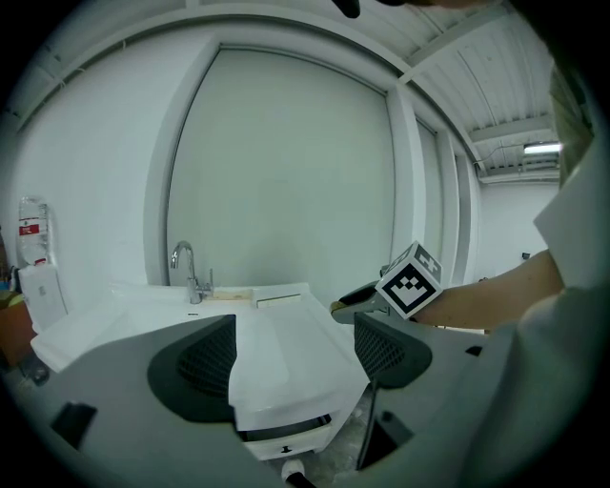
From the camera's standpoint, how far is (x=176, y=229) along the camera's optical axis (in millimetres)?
586

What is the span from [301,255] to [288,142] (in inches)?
25.81

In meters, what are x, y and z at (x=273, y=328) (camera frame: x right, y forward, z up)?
(-0.100, 0.432, -0.277)

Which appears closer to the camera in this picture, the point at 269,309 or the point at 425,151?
the point at 269,309

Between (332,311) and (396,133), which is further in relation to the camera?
(396,133)

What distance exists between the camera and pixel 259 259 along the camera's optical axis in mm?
739

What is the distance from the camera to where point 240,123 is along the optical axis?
616mm

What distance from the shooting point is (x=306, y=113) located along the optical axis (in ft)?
2.368

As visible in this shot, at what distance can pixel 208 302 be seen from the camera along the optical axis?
49.5 centimetres

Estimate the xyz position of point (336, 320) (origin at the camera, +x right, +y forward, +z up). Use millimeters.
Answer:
(63, 250, -144)

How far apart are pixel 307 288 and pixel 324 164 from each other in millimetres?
714

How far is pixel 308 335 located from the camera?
0.394 meters

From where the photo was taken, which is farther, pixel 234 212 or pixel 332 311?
pixel 234 212

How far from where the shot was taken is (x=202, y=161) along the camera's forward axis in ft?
1.925

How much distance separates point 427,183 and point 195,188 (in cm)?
195.3

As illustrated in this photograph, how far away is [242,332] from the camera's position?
40.0cm

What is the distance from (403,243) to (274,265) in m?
0.948
